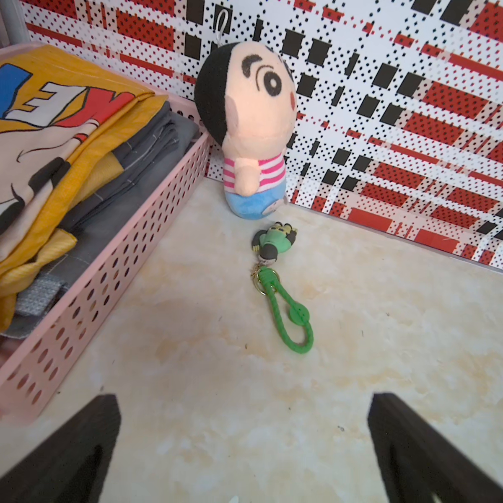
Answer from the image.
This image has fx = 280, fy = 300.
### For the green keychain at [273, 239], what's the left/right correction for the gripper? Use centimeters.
Right by 3.6 centimeters

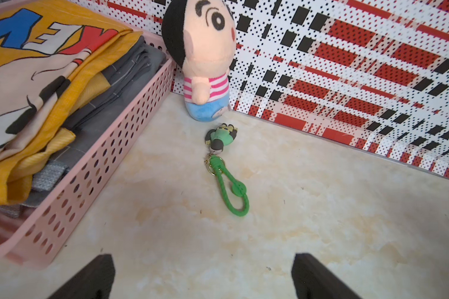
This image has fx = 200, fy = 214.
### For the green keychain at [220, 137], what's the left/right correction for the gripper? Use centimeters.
Right by 2.9 centimeters

